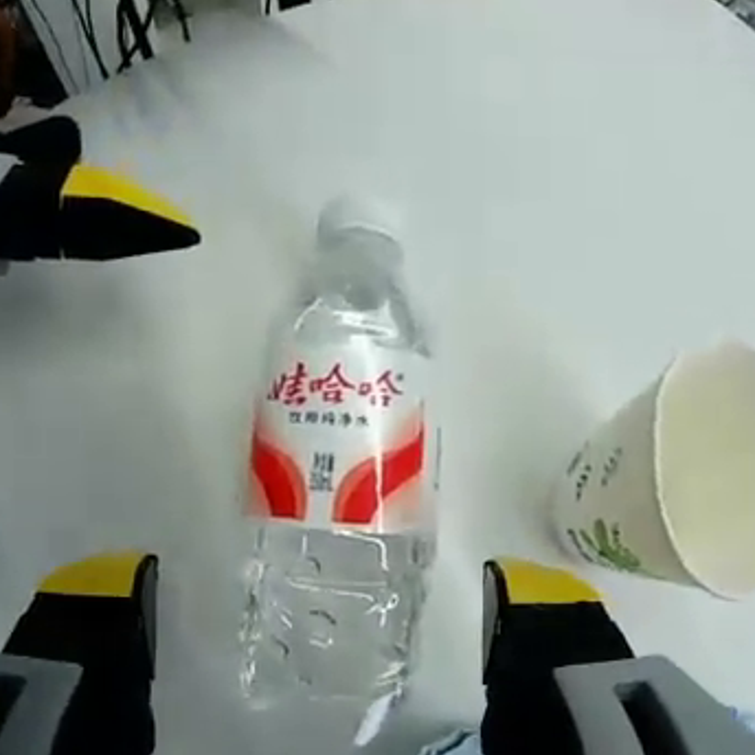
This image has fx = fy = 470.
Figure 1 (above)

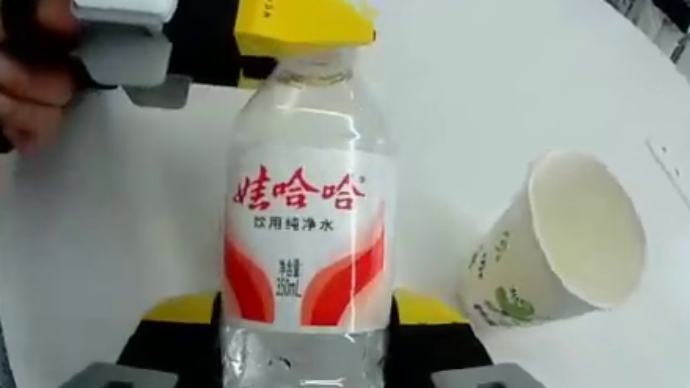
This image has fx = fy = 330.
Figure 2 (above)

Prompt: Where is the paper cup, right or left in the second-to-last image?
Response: right

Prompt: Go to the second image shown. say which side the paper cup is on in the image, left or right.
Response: right

